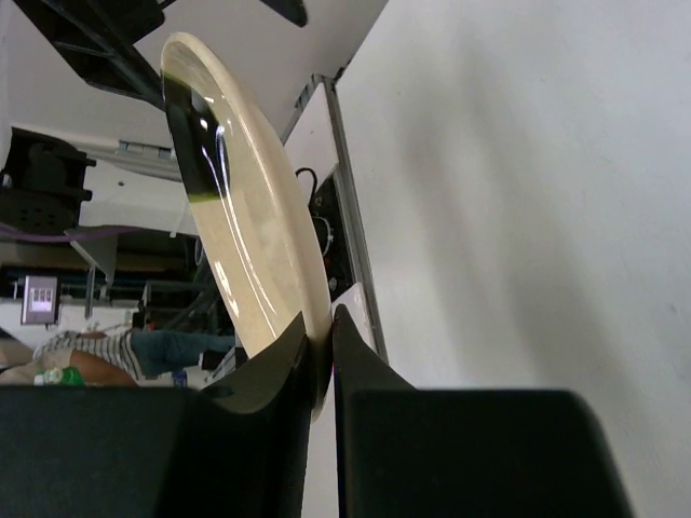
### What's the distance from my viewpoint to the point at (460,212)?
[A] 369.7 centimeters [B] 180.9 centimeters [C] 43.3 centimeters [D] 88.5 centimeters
[C]

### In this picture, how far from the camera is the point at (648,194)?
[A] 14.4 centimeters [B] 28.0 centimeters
[B]

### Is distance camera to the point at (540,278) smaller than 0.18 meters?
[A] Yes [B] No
[B]

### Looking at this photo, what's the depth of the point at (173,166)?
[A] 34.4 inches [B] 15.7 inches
[A]

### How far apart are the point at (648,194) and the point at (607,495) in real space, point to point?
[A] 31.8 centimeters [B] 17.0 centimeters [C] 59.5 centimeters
[A]

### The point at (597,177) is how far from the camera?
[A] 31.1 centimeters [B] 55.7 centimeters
[A]

